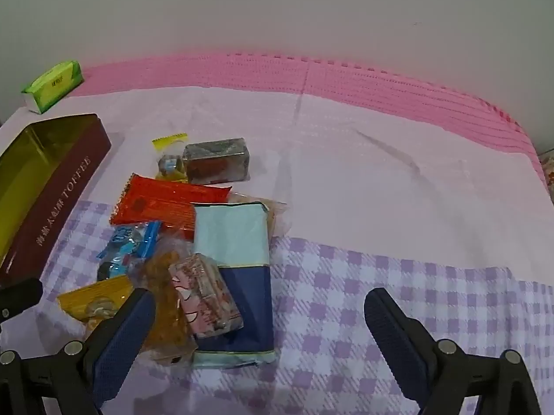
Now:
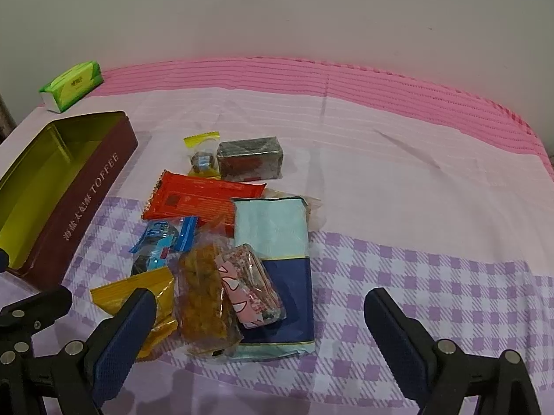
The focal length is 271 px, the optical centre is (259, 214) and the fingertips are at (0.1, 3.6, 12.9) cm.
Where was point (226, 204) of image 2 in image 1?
[189, 208]
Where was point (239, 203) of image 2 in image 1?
[199, 209]
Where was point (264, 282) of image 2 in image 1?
[215, 292]
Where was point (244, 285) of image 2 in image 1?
[196, 295]
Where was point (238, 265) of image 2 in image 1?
[190, 276]
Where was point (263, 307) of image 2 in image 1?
[213, 319]
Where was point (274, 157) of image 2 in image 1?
[240, 159]
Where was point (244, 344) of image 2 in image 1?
[202, 352]
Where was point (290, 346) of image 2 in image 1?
[248, 356]
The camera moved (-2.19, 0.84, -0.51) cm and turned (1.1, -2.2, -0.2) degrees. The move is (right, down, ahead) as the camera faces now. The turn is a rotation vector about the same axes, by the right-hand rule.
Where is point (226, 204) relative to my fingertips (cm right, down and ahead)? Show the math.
Match in image 1: (189, 208)
Lens distortion: small
Corrected for the turn = (189, 208) rotated by (-1.1, 2.2, 0.2) degrees = (200, 213)
Shift in x = 200 − 226 = -26 px
Pixels from centre = 200 − 259 = -59 px
Depth = (focal length × move right − pixels from centre × move ahead) ÷ shift = (271 × (-2.19) − (-59) × (-0.51)) ÷ (-26) = (-593.49 − 30.09) ÷ (-26) = -623.58 ÷ (-26) = 24.0 cm
Right of the camera = (x − centre x) × depth ÷ focal length = (226 − 259) × 24.0 ÷ 271 = -2.9 cm
Down from the camera = (y − centre y) × depth ÷ focal length = (204 − 214) × 24.0 ÷ 271 = -0.9 cm
Offset = (right, down, depth) − fingertips = (-2.9, -0.9, 24.0) − (0.1, 3.6, 12.9) = (-3.0, -4.5, 11.1) cm
If I closed now, would that point be between the fingertips? no
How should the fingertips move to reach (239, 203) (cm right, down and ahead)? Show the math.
Match in image 1: (199, 209)
Lens distortion: small
Corrected for the turn = (199, 209) rotated by (-1.1, 2.2, 0.2) degrees = (210, 214)
Shift in x = 210 − 239 = -29 px
Pixels from centre = 210 − 259 = -49 px
Depth = (focal length × move right − pixels from centre × move ahead) ÷ shift = (271 × (-2.19) − (-49) × (-0.51)) ÷ (-29) = (-593.49 − 24.99) ÷ (-29) = -618.48 ÷ (-29) = 21.3 cm
Right of the camera = (x − centre x) × depth ÷ focal length = (239 − 259) × 21.3 ÷ 271 = -1.6 cm
Down from the camera = (y − centre y) × depth ÷ focal length = (203 − 214) × 21.3 ÷ 271 = -0.9 cm
Offset = (right, down, depth) − fingertips = (-1.6, -0.9, 21.3) − (0.1, 3.6, 12.9) = (-1.7, -4.5, 8.4) cm
If I closed now, would that point be between the fingertips? no
